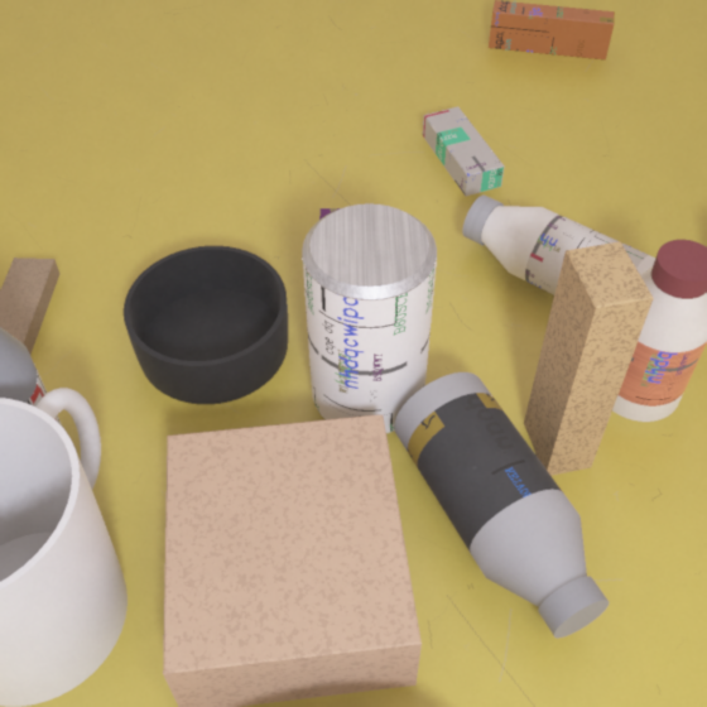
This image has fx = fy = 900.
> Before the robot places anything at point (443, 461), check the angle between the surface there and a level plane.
About 51 deg.
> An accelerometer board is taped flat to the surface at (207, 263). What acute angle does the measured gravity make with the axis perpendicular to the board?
About 89 deg.
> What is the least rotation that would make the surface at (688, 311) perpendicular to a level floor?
About 29 deg.
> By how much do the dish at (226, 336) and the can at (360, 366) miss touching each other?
About 22 millimeters.
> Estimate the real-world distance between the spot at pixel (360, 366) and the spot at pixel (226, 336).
About 128 millimeters.
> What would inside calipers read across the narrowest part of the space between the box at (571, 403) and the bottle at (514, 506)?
About 13 millimeters.
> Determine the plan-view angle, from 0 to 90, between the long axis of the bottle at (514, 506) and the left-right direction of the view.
About 64 deg.
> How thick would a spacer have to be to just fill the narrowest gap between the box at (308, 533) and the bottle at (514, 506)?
About 10 millimeters.
